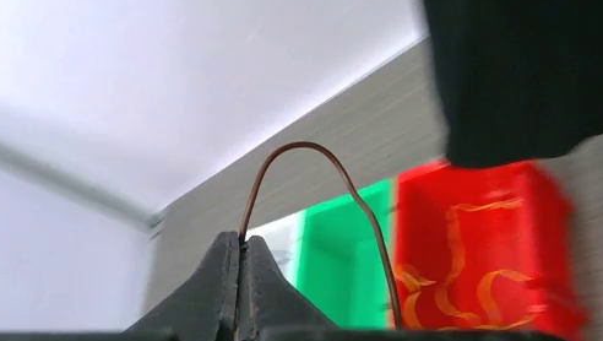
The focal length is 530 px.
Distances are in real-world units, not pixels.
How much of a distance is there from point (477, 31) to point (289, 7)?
0.495m

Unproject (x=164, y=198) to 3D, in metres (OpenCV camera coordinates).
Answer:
(-0.282, 0.057, 1.068)

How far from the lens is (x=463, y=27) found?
0.221 m

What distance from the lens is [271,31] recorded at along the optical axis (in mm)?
715

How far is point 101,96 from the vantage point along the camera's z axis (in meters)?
0.832

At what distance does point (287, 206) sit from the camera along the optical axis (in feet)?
2.401

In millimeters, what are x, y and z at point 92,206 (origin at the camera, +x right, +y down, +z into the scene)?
(-426, 73, 1041)

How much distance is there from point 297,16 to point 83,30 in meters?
0.300

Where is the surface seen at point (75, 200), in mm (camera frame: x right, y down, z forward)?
(-453, 60, 1019)

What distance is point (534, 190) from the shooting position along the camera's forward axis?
389mm

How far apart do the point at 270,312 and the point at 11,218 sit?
98.4cm

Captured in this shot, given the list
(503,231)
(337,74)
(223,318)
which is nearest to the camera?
(223,318)

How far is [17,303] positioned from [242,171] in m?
0.455

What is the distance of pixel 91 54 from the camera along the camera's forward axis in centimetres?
76.0

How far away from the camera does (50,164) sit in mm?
980

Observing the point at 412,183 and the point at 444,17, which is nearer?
the point at 444,17

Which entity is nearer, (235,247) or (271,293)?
(271,293)

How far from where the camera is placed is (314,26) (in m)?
0.708

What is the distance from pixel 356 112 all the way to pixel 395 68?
0.243 ft

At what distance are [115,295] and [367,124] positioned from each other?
0.631 metres

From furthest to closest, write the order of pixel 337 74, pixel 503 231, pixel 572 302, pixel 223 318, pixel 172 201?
pixel 172 201 → pixel 337 74 → pixel 503 231 → pixel 572 302 → pixel 223 318

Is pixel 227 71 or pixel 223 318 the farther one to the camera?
pixel 227 71

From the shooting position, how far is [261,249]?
0.126 meters
